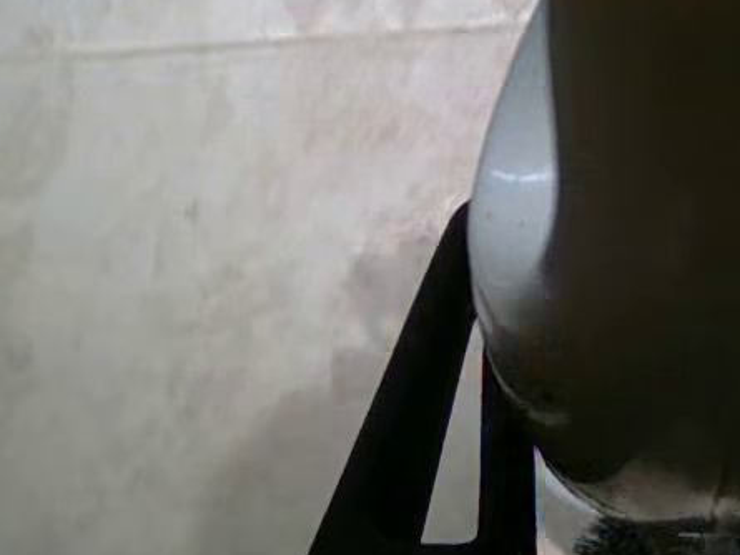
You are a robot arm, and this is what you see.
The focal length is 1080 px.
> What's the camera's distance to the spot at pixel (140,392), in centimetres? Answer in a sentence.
From where the picture was taken, the spot at pixel (140,392) is about 60.8 cm away.
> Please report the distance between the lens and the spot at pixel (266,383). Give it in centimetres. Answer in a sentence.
In camera coordinates, the spot at pixel (266,383) has a depth of 59.0 cm.
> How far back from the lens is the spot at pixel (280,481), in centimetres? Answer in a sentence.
Measured from the camera, the spot at pixel (280,481) is 58.8 cm away.
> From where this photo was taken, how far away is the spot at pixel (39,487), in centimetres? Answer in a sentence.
From the viewpoint of this photo, the spot at pixel (39,487) is 62.3 cm away.
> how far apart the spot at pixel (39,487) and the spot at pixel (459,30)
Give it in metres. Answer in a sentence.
distance from the spot at pixel (39,487) to the spot at pixel (459,30) is roughly 0.336 m
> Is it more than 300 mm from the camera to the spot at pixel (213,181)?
yes
